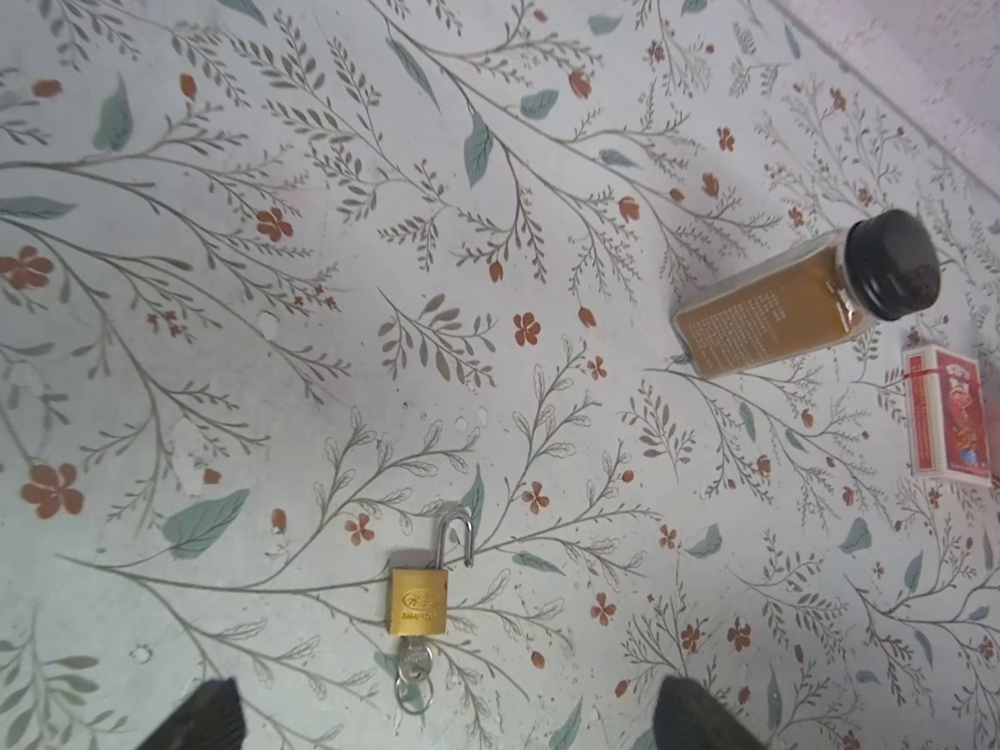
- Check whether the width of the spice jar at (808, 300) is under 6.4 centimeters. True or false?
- True.
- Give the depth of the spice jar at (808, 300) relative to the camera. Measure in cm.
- The spice jar at (808, 300) has a depth from the camera of 23.7 centimeters.
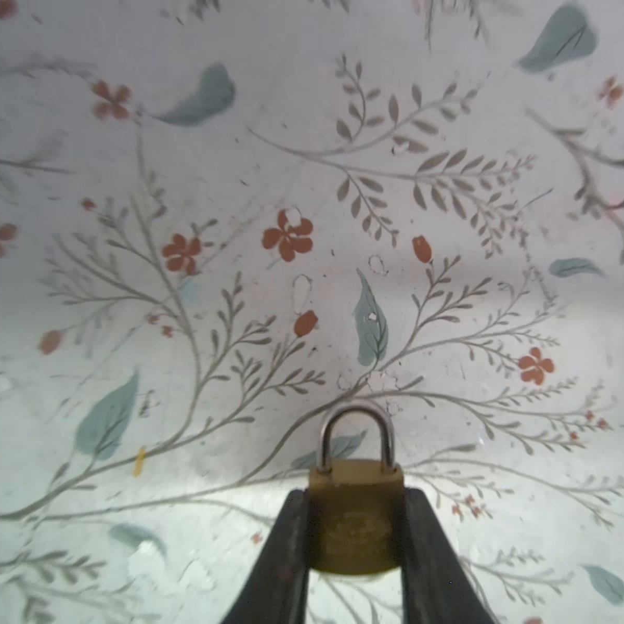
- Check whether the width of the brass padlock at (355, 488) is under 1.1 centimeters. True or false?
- False.
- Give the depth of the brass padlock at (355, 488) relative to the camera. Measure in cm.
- The brass padlock at (355, 488) has a depth from the camera of 8.7 centimeters.
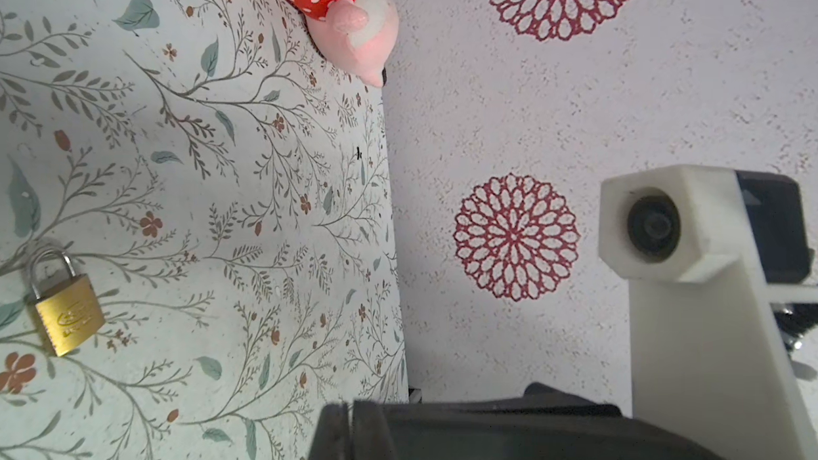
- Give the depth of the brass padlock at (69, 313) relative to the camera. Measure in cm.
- The brass padlock at (69, 313) has a depth from the camera of 19.1 centimeters.
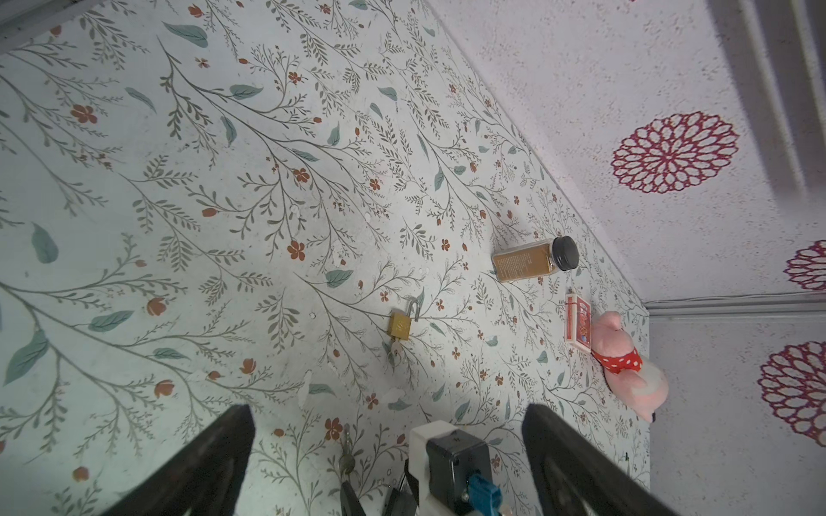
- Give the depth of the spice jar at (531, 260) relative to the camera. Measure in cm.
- The spice jar at (531, 260) has a depth from the camera of 40.2 centimeters.
